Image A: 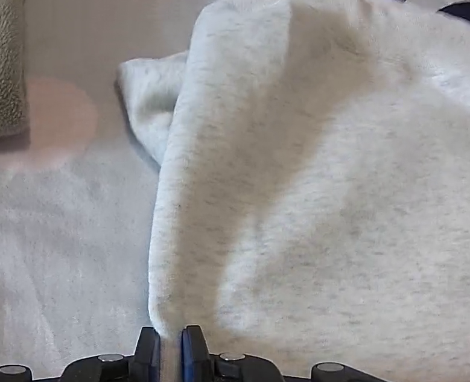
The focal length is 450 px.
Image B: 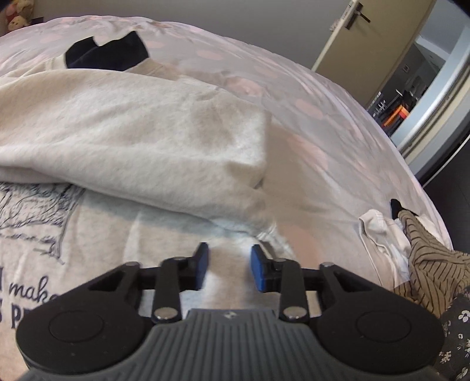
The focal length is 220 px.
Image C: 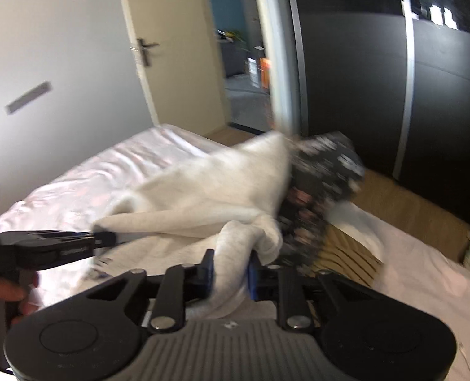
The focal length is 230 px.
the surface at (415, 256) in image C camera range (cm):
36.0
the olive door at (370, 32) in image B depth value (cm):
106.0
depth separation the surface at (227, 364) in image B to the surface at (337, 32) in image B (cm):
107.7
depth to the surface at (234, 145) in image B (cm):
21.6
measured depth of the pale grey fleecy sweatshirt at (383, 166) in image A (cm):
22.3
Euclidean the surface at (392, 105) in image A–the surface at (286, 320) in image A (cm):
15.5
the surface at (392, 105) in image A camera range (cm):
25.7
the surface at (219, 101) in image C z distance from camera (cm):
210.7
